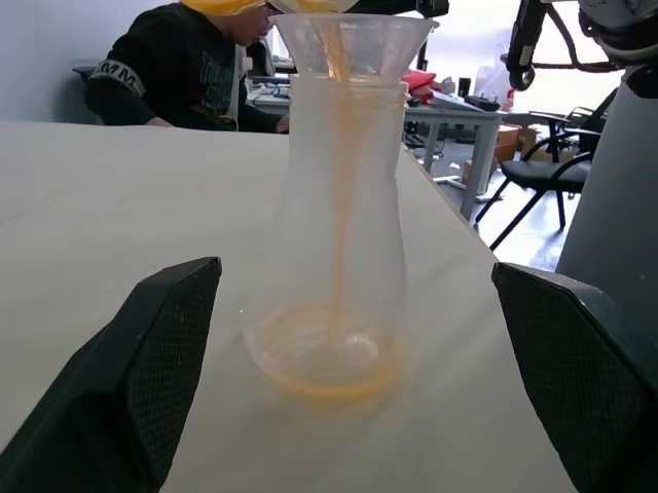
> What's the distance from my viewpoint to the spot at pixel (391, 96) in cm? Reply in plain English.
The distance from the camera to the spot at pixel (391, 96) is 13.7 centimeters.
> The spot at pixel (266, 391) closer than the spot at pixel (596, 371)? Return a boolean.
False
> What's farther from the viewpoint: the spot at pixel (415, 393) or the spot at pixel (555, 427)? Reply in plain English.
In this photo, of the spot at pixel (415, 393) and the spot at pixel (555, 427), the more distant one is the spot at pixel (415, 393).
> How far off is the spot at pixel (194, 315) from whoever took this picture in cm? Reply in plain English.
The spot at pixel (194, 315) is at a depth of 8.3 centimeters.
